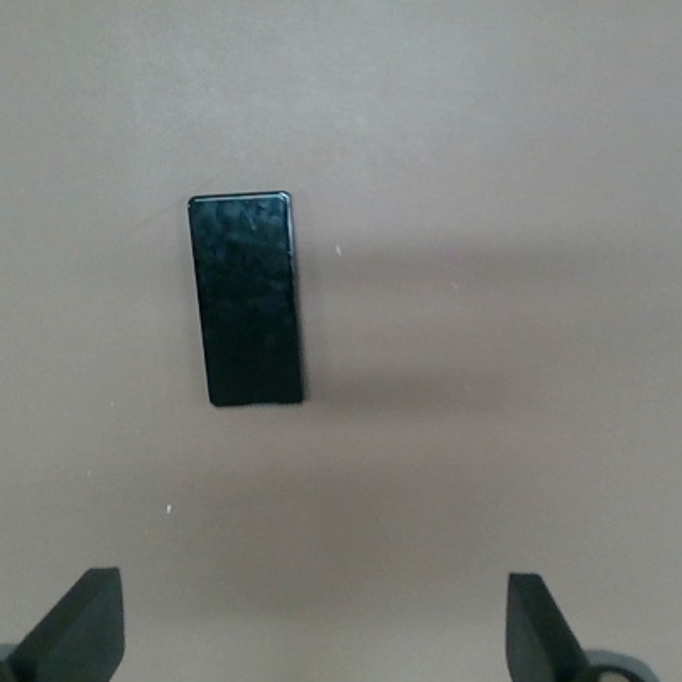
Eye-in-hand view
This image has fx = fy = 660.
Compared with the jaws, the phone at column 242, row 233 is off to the left.
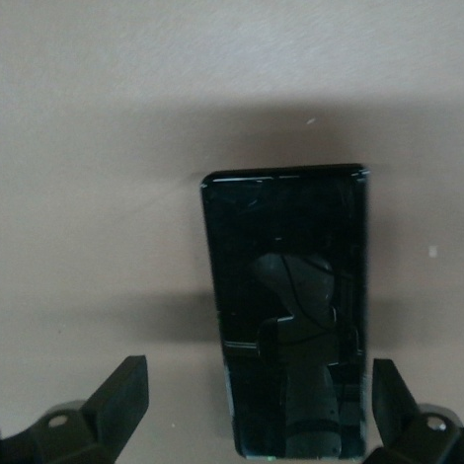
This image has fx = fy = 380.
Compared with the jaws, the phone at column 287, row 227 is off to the right.
